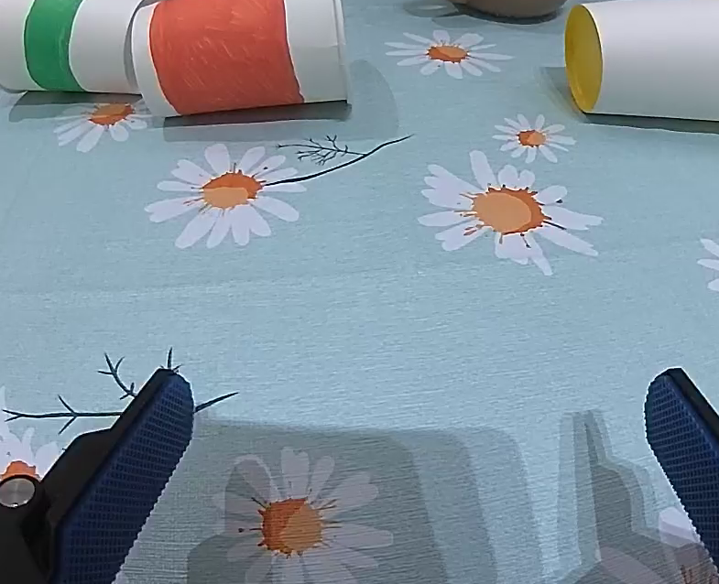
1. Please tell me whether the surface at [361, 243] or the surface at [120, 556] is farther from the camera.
The surface at [361, 243].
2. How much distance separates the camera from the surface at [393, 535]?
0.123 m.
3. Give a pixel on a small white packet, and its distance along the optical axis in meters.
No small white packet in this image.
